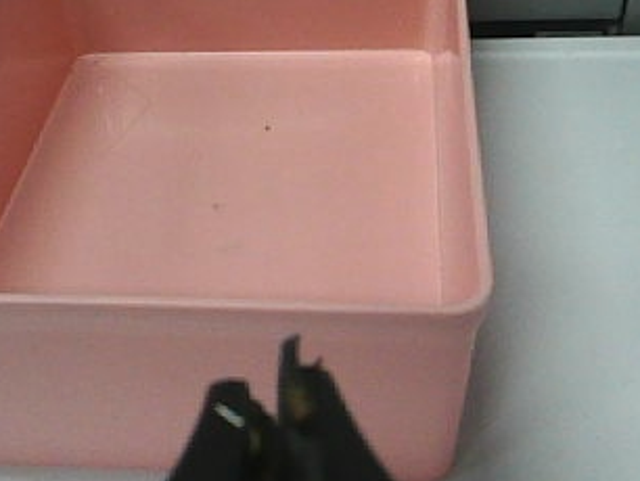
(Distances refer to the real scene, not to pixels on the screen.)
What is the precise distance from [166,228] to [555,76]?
0.240 m

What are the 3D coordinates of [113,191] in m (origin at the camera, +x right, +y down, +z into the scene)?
(-0.105, -0.025, 0.518)

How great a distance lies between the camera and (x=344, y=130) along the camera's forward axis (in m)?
0.549

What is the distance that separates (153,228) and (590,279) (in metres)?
0.203

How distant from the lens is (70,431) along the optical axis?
37.8cm

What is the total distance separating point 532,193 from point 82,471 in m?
0.251

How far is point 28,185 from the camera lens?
20.68 inches

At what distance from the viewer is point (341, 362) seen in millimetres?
336

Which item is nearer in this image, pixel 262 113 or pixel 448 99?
pixel 448 99

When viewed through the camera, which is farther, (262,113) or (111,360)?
(262,113)

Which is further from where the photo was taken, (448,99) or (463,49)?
(448,99)

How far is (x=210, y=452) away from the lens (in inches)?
3.75

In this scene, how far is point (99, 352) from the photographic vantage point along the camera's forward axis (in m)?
0.342

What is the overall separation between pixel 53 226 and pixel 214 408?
1.362ft

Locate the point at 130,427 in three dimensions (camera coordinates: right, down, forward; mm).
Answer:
(-68, 67, 373)

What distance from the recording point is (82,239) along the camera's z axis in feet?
1.616

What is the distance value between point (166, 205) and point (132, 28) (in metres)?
0.150

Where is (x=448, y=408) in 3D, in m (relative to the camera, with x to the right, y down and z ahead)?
(0.043, 0.056, 0.354)

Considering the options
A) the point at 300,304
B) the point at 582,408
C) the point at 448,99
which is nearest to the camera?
the point at 300,304

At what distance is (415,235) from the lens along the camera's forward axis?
0.486 meters

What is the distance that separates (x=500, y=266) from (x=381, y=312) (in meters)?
0.169

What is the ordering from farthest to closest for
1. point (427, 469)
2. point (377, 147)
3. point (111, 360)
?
point (377, 147)
point (427, 469)
point (111, 360)

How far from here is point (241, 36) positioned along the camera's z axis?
60.4 cm
